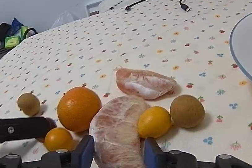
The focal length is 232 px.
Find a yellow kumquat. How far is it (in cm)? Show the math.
Location: (154, 121)
Opposite edges: (137, 122), (172, 121)
Apparent span = √((172 − 137)² + (122 − 121)²) = 35 px
Physical span ≈ 2.7 cm
Distance = focal length × physical span ÷ apparent span = 232 × 2.7 ÷ 35 = 17.9 cm
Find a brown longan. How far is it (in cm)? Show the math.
Location: (187, 111)
Opposite edges: (187, 95), (187, 128)
Apparent span = 128 − 95 = 33 px
Physical span ≈ 2.6 cm
Distance = focal length × physical span ÷ apparent span = 232 × 2.6 ÷ 33 = 18.3 cm
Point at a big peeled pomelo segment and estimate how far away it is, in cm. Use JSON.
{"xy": [118, 135], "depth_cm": 15.0}
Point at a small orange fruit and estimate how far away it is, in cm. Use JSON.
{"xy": [58, 138], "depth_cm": 17.5}
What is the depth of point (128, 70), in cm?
24.6
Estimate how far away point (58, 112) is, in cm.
20.4
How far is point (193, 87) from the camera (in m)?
0.22
